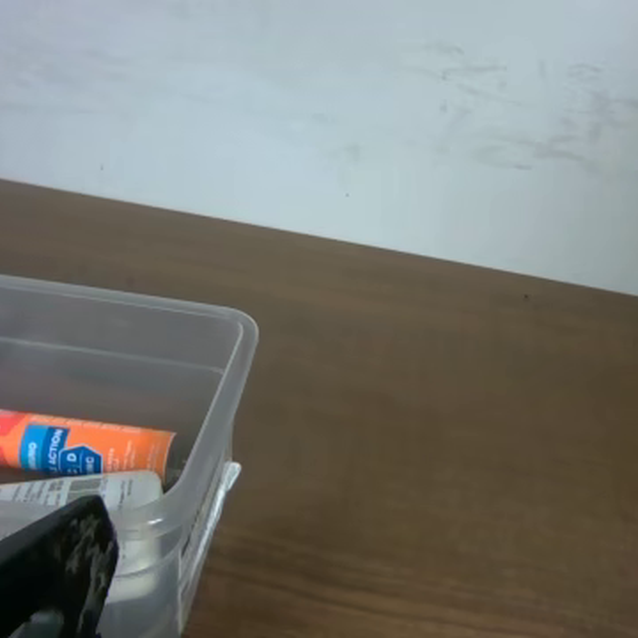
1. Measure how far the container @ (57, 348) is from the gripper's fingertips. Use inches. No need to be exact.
Approximately 10 inches.
